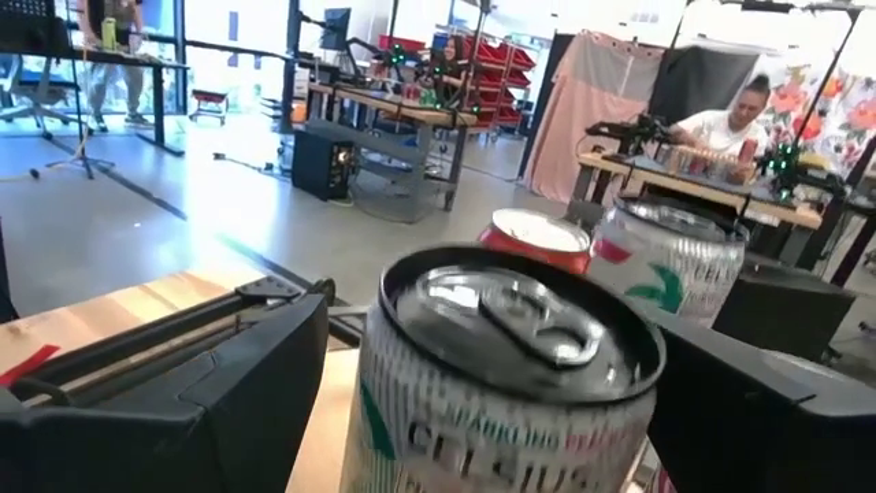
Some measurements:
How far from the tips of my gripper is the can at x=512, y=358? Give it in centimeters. 3.5 centimeters
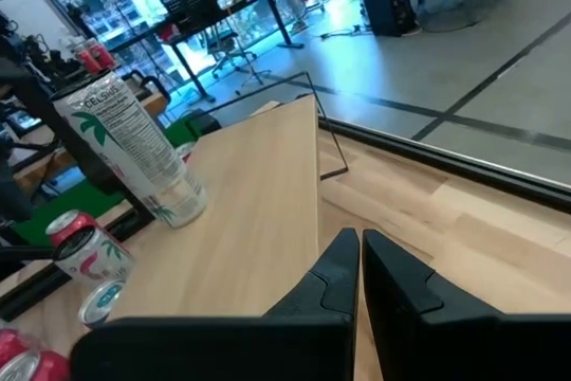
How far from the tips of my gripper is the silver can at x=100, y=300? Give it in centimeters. 30.6 centimeters
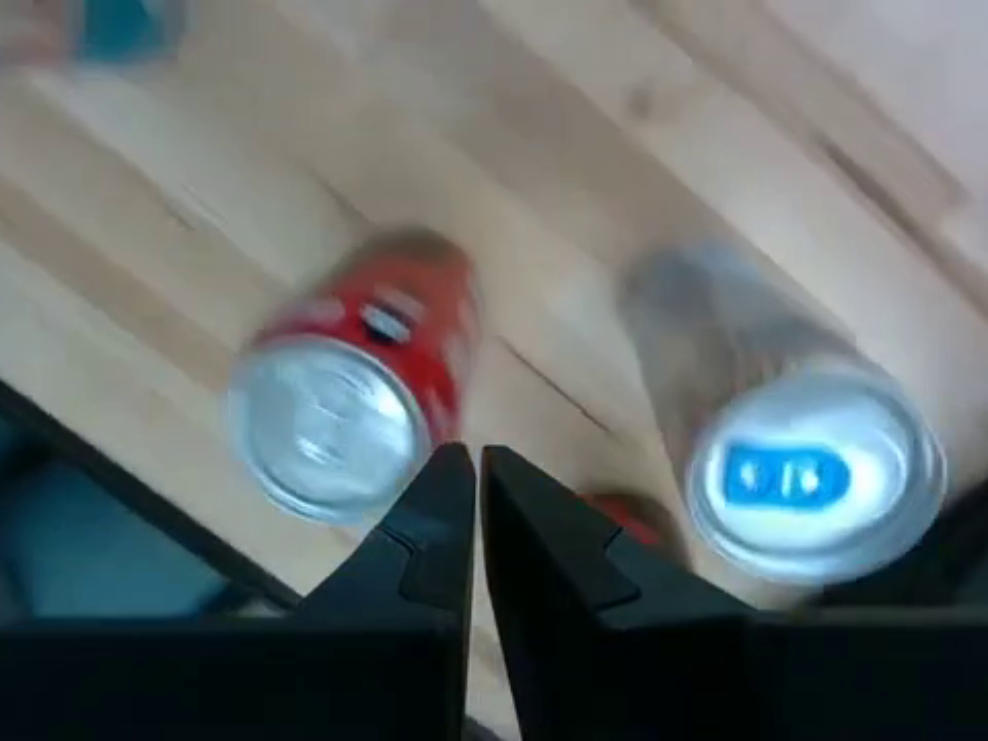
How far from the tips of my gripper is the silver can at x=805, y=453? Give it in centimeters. 8.1 centimeters
